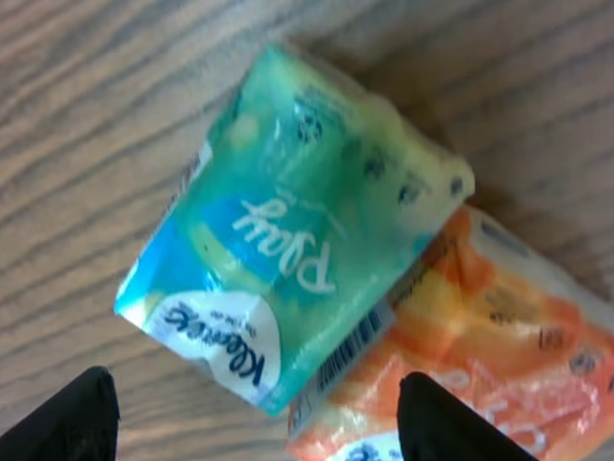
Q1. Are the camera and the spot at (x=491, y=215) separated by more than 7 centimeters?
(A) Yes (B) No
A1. A

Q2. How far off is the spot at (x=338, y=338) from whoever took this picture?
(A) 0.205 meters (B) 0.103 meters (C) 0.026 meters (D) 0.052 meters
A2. B

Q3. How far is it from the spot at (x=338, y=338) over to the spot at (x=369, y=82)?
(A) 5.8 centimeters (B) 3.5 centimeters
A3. A

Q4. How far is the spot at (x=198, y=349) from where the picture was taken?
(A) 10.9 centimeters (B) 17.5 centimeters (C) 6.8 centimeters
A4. A

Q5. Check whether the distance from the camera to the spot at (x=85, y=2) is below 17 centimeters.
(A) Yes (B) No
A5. A

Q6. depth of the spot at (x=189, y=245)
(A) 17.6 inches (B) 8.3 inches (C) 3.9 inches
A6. C

